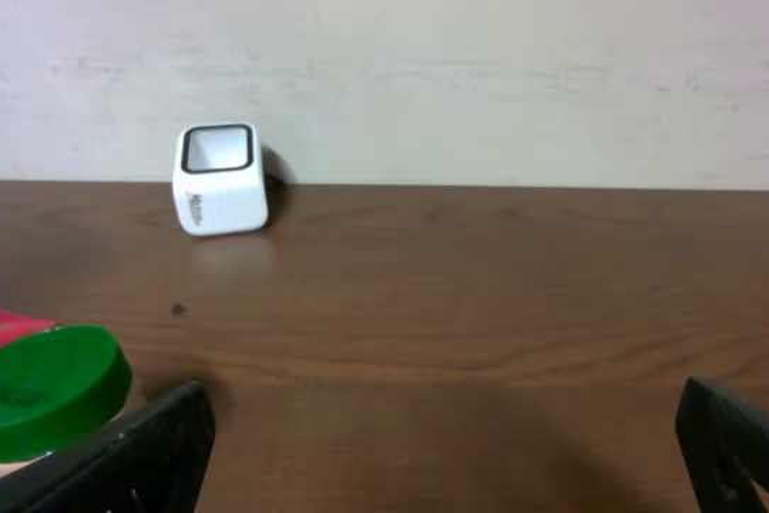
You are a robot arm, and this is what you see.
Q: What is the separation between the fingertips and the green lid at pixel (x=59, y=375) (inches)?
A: Approx. 8 in
